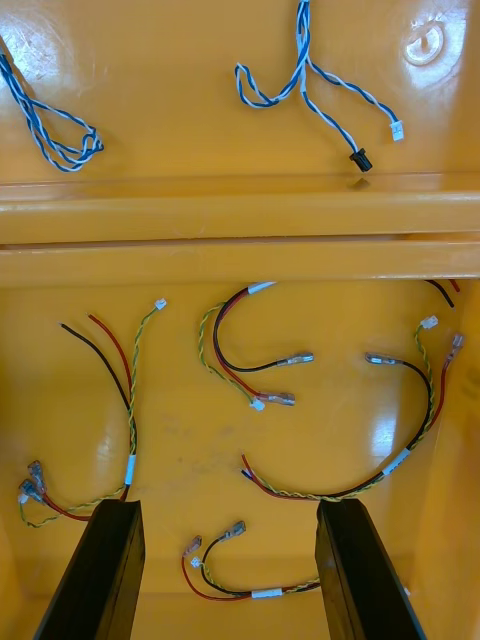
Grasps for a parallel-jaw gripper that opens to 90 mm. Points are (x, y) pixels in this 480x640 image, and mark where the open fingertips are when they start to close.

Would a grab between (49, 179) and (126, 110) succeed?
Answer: No

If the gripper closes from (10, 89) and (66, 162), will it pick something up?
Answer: No

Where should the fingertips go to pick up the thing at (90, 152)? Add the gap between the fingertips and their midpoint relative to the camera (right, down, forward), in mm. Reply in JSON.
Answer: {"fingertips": [[63, 119], [105, 182]], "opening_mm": 33, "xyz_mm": [-70, -81, 189]}

